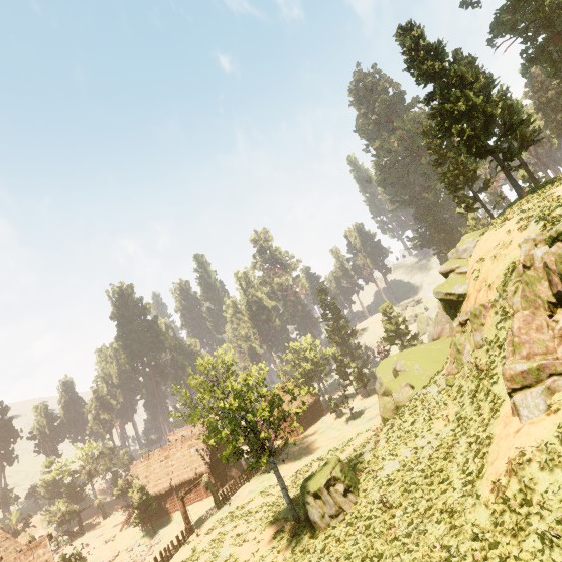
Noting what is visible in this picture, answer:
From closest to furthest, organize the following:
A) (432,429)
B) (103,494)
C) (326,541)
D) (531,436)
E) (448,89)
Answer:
(531,436)
(326,541)
(432,429)
(448,89)
(103,494)

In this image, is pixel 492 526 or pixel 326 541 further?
pixel 326 541

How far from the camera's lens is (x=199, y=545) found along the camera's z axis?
28.5 meters

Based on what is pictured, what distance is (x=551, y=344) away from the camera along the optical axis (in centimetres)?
1262

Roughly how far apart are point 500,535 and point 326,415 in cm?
4975

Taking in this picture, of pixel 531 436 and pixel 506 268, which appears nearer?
pixel 531 436

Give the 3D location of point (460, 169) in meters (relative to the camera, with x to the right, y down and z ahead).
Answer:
(20.53, -12.69, 35.59)

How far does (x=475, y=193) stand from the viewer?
36.7m

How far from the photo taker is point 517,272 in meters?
16.2

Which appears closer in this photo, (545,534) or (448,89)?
(545,534)

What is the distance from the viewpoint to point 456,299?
21505mm

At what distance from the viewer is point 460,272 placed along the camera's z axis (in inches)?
879

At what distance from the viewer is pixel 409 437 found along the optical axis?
2010cm

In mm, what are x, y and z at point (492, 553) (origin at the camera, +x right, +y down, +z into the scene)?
(6501, 8349, 9759)

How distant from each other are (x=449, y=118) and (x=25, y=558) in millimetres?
51530

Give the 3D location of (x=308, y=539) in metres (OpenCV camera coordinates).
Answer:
(1.65, 14.84, 18.75)

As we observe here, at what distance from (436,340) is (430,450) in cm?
2225

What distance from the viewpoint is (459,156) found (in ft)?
82.8

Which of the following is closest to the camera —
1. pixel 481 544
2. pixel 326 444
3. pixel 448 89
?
pixel 481 544

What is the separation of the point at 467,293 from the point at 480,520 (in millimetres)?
13319

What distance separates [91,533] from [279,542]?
5216 centimetres

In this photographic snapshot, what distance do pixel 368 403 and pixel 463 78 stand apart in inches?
1770

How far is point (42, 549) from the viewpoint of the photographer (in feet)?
103
